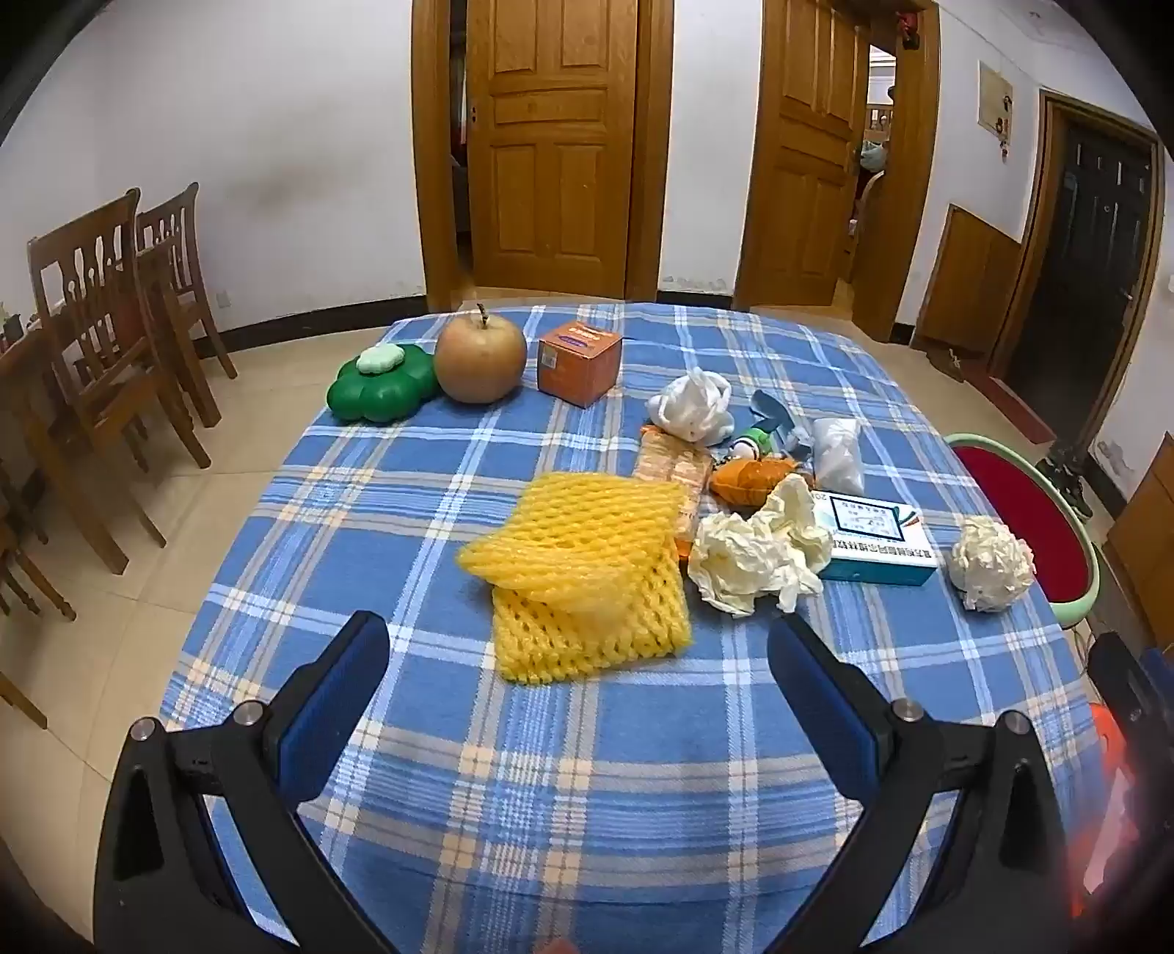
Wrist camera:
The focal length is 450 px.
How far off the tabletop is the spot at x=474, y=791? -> Its height is 0.0 cm.
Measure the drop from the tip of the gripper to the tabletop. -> The drop is 6.3 cm.
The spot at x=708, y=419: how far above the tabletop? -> It's 3.1 cm up.
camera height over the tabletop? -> It's 17.7 cm up.
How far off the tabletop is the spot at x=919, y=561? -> It's 1.7 cm up.
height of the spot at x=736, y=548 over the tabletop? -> Its height is 4.0 cm.
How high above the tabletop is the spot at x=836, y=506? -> It's 1.9 cm up.
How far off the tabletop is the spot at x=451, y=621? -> Its height is 0.0 cm.
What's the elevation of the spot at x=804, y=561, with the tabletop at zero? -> It's 2.5 cm up.
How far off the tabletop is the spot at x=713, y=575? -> Its height is 2.5 cm.
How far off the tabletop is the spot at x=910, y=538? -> Its height is 1.8 cm.
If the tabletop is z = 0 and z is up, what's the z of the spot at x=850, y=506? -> It's 1.8 cm up.
